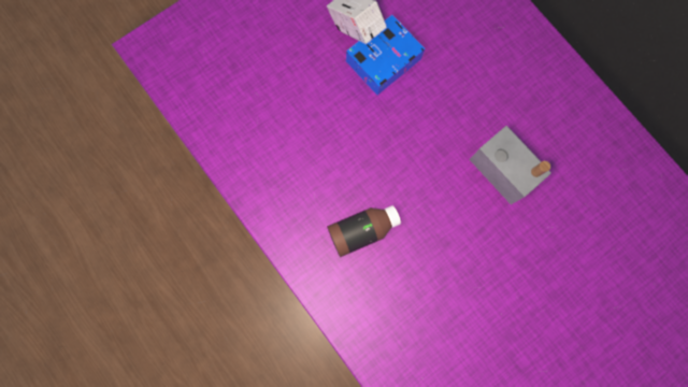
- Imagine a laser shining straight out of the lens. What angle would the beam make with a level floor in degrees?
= 78
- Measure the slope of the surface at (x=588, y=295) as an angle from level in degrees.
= 0
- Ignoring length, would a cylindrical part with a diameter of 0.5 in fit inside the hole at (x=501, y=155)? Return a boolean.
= True
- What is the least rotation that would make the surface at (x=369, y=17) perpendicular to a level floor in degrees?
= 37
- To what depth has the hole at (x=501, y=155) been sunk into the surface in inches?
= 0.3
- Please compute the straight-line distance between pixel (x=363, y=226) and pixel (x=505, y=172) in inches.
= 8.6
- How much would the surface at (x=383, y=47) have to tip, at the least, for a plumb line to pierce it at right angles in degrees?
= 0
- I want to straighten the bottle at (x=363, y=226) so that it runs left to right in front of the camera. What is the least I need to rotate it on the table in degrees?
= 23
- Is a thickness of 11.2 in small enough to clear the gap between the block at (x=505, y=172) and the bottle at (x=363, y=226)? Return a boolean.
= False
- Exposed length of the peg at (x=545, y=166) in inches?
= 1.3
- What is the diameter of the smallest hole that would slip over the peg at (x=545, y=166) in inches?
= 0.6
